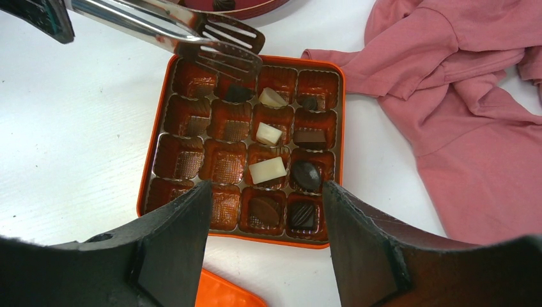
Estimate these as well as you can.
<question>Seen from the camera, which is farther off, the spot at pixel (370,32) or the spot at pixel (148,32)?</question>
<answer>the spot at pixel (370,32)</answer>
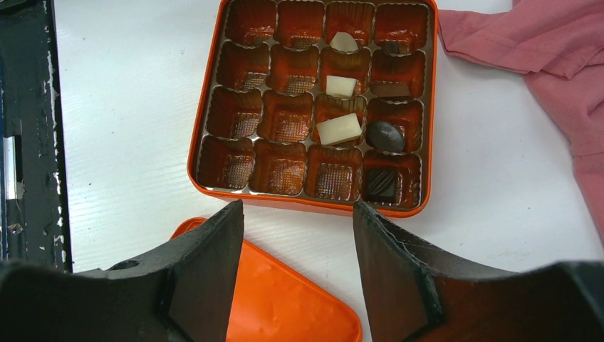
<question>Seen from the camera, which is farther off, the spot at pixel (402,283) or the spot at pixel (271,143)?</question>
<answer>the spot at pixel (271,143)</answer>
